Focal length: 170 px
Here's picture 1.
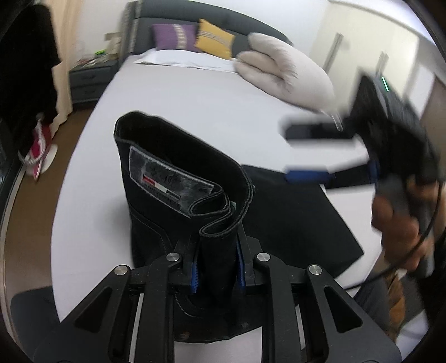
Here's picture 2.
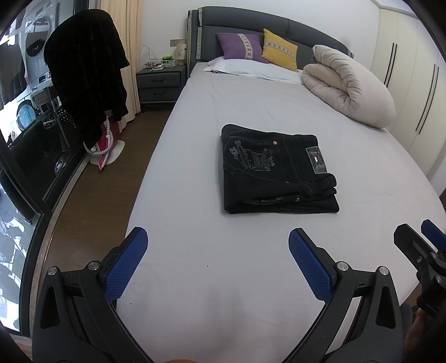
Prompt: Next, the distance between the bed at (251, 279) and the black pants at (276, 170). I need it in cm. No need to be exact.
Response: about 21 centimeters

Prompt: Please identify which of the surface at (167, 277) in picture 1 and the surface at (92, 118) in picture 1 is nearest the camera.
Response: the surface at (167, 277) in picture 1

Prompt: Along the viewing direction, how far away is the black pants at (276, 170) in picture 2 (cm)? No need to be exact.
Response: about 34 centimeters

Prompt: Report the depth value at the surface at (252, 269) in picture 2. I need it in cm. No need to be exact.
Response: about 22 centimeters

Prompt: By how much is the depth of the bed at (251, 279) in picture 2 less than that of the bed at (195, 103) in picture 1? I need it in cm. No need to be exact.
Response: 37 centimeters

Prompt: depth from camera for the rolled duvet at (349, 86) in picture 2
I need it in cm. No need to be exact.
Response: about 65 centimeters

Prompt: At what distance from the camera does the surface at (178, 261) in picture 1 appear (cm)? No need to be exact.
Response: about 7 centimeters

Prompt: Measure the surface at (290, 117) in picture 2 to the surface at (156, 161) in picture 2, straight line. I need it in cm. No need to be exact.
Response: about 51 centimeters

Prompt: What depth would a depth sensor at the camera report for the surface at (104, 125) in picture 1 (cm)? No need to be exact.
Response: about 39 centimeters

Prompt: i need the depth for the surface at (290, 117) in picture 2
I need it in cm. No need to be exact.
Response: about 59 centimeters

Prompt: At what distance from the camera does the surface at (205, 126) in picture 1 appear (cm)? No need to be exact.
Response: about 47 centimeters

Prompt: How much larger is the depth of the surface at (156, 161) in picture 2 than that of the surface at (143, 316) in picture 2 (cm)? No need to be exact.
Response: about 20 centimeters

